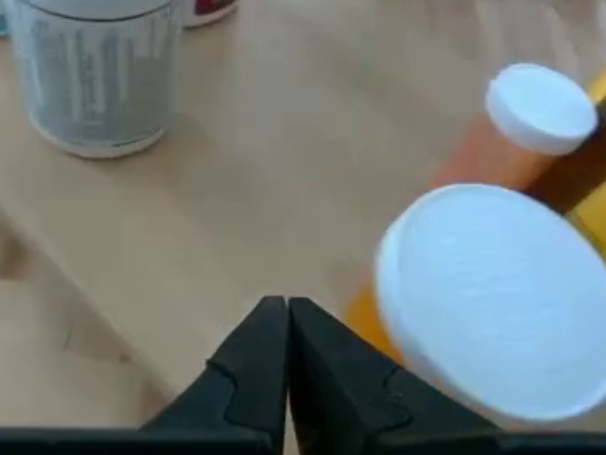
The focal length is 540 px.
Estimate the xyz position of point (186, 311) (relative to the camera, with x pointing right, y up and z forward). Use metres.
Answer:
(-0.035, -0.025, 0.159)

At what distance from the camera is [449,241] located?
0.105 metres

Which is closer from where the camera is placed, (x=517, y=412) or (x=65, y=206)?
(x=517, y=412)

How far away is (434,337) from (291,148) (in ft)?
0.408

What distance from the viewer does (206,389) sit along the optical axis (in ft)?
0.218

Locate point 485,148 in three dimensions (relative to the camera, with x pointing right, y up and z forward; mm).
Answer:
(48, 21, 149)

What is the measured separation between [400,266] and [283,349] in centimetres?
3.0

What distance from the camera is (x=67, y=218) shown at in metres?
0.165

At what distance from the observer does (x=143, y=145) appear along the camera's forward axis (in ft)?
0.602

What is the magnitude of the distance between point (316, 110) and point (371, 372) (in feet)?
0.525

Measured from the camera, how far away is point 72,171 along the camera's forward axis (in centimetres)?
17.5

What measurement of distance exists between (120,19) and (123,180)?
0.058m

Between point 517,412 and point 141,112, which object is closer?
point 517,412

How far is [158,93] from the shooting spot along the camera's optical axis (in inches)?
6.71

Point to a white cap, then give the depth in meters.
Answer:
(500, 306), 0.100 meters

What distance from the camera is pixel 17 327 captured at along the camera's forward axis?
0.603ft

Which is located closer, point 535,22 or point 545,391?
point 545,391

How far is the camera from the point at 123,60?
0.150m
